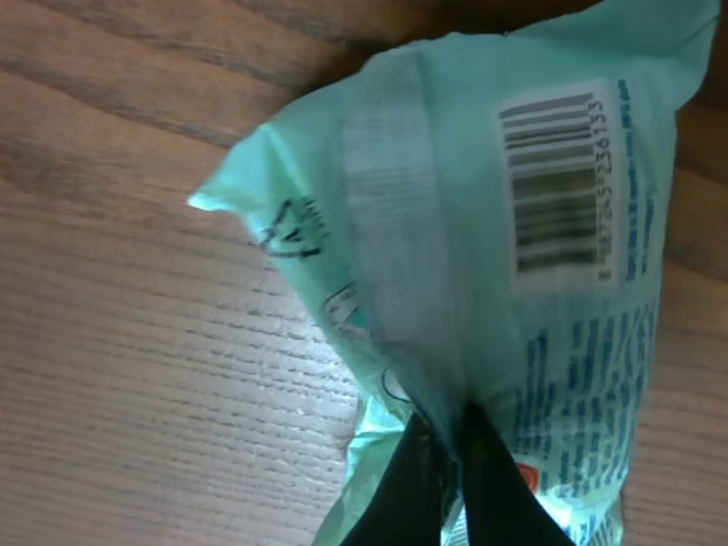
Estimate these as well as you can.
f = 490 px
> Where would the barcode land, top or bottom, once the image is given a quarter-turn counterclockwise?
Top.
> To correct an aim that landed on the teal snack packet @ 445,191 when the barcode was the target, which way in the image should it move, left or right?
Right.
